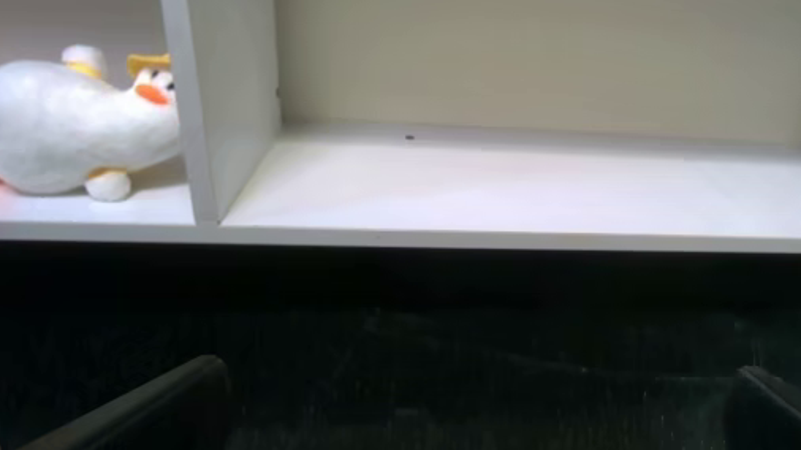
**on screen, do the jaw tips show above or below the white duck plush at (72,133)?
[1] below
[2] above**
1

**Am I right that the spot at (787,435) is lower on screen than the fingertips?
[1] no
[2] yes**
2

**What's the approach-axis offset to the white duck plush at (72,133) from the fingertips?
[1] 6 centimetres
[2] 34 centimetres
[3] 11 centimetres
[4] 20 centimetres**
4

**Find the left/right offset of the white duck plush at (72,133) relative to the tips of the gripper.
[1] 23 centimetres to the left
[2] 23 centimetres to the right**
1

